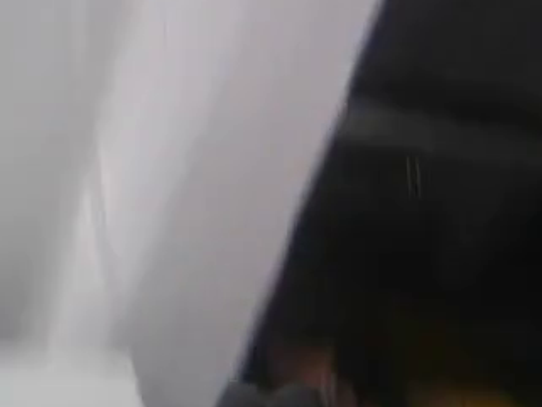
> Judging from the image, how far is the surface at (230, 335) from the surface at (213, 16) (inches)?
12.9
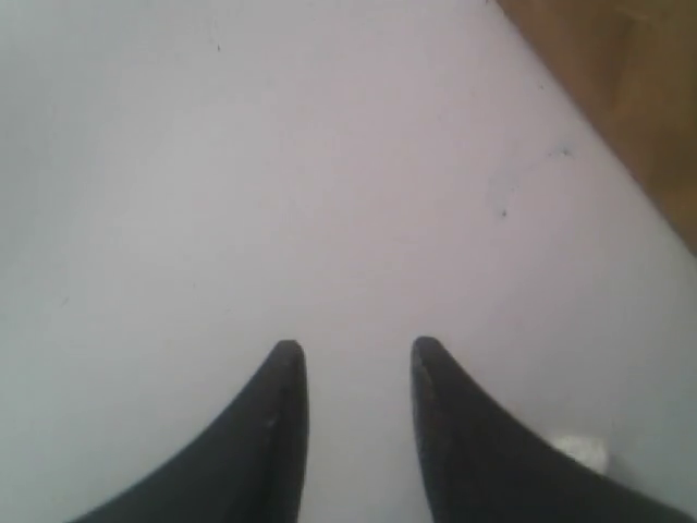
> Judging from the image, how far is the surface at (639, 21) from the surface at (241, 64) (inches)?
5.6
